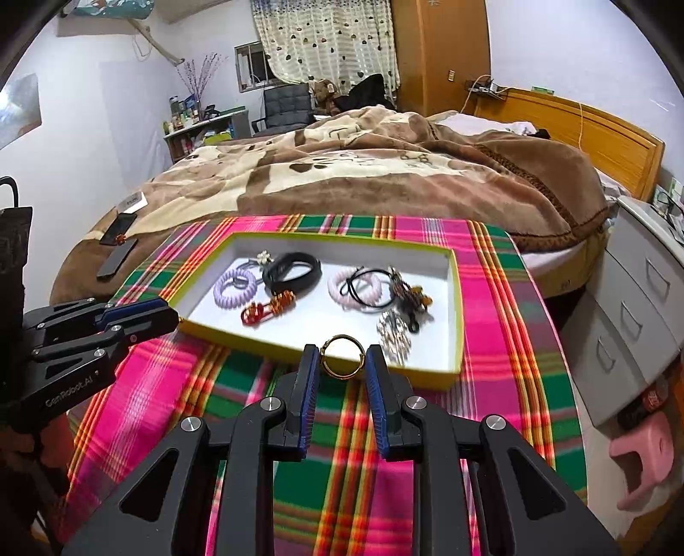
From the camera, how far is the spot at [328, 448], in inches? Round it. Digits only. 6
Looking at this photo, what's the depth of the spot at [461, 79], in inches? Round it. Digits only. 51
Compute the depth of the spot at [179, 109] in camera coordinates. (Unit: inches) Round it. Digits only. 71
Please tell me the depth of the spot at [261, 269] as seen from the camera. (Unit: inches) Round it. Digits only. 12
